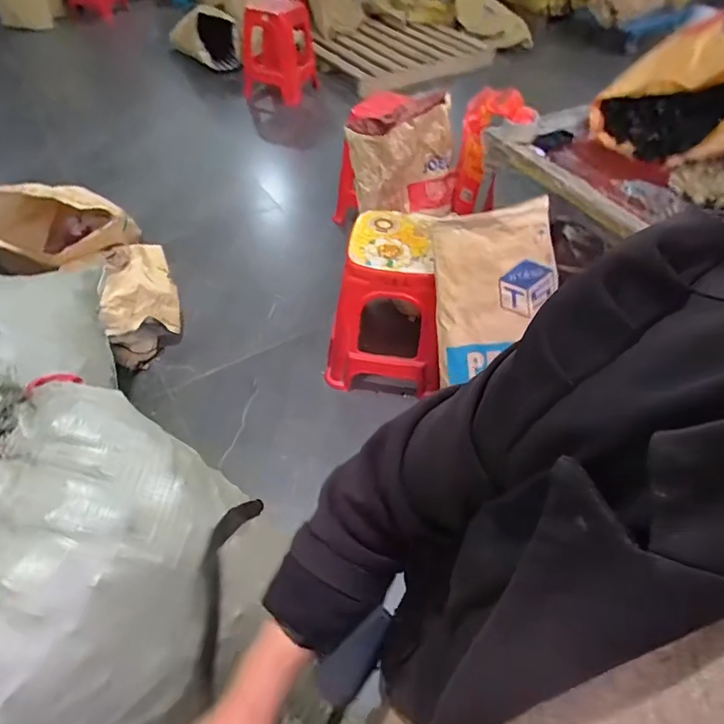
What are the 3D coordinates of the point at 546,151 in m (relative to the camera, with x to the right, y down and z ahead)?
(0.504, -0.577, 1.293)

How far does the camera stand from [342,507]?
350 millimetres

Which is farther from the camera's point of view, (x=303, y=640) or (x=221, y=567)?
(x=221, y=567)

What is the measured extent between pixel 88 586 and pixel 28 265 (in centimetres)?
138.5

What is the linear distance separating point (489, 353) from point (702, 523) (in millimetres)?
1098

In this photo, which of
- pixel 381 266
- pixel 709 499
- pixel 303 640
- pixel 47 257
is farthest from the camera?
pixel 47 257

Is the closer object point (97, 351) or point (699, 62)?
point (97, 351)

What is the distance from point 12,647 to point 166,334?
138.0 centimetres

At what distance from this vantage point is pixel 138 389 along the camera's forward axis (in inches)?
62.94

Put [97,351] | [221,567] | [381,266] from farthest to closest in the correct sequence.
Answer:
[381,266], [97,351], [221,567]

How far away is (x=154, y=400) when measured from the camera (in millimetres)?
1611

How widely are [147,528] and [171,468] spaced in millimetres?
93

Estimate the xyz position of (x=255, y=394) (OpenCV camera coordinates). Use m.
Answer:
(-0.369, 0.113, 1.629)

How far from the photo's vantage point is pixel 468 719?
0.20 metres

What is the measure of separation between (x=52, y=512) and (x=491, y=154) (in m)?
1.35

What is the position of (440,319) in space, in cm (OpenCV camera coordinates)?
(20.7, -11.1, 124.5)

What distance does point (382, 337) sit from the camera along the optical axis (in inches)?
74.34

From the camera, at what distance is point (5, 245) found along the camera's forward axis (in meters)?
1.44

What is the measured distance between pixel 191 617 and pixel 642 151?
1470 mm

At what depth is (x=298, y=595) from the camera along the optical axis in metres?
0.36

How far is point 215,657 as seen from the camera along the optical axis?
0.63 m

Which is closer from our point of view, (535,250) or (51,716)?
(51,716)

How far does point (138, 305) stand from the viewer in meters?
1.60
